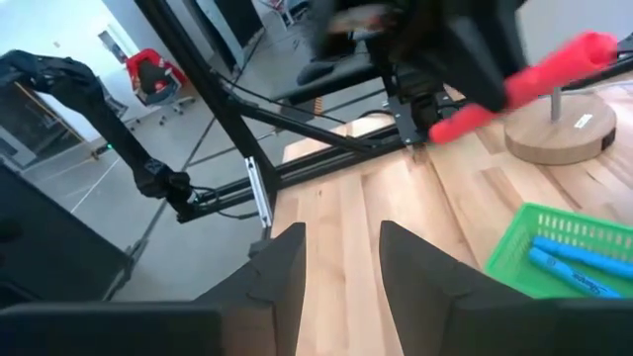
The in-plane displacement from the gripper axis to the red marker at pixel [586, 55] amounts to 110 mm to the right and 58 mm up.
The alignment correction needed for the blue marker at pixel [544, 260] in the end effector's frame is 256 mm to the right and 160 mm down.
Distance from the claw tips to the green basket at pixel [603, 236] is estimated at 383 mm.
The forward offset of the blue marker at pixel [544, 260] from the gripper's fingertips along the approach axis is 215 mm.
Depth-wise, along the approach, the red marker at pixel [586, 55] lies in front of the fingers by 55 mm.
